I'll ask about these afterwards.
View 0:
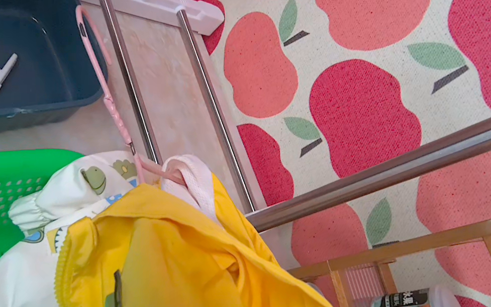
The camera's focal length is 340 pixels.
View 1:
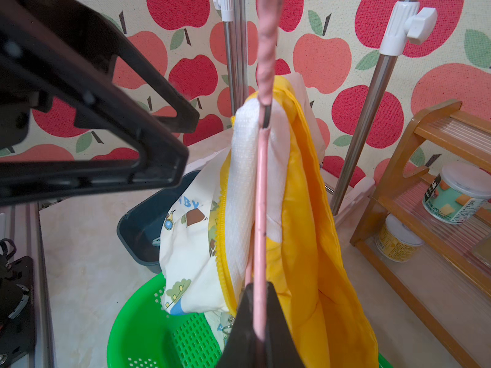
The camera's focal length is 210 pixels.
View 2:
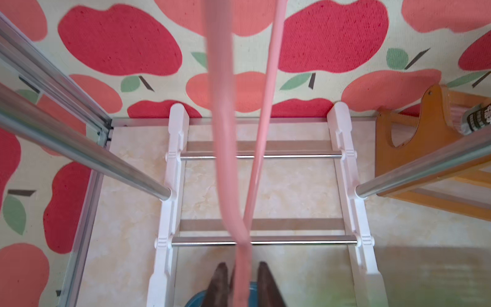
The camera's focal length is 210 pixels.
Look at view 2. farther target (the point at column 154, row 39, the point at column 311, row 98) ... the point at column 311, row 98
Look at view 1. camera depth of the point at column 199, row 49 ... 0.653 m
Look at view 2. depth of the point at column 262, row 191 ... 0.443 m
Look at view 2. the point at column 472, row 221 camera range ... 0.424 m
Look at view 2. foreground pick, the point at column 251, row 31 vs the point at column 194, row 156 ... the point at column 251, row 31
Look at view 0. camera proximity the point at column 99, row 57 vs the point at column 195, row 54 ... the point at column 99, row 57
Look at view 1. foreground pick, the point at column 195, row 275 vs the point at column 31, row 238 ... the point at column 195, row 275
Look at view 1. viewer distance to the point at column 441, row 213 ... 0.317 m
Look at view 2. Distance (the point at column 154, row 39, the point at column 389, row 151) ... 0.473 m
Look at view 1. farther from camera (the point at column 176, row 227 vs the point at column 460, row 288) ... the point at column 460, row 288
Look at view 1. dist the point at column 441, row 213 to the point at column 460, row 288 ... 0.196 m
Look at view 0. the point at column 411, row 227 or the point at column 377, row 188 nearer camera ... the point at column 377, row 188
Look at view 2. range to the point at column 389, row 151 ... 0.420 m
